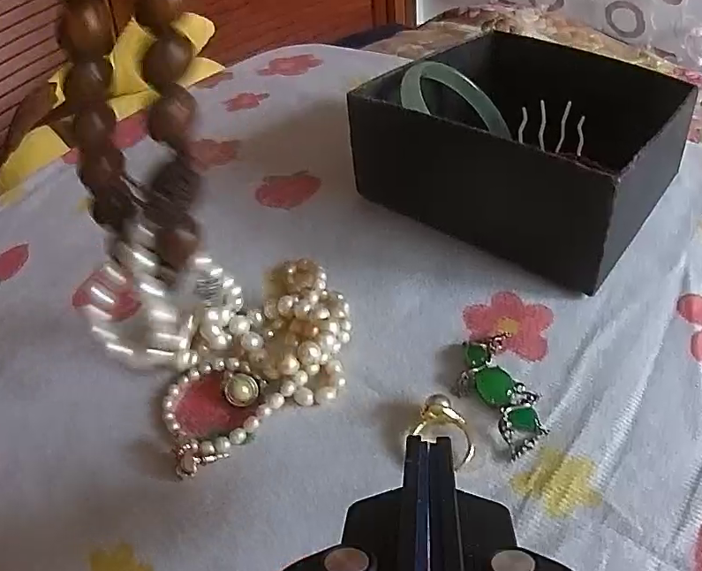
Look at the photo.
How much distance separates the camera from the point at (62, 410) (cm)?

19.3 cm

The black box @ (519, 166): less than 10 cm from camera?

no

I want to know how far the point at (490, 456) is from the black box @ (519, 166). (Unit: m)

0.104 m

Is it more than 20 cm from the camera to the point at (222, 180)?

yes

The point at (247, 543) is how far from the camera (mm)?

148 mm

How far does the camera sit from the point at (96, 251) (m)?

0.269 m

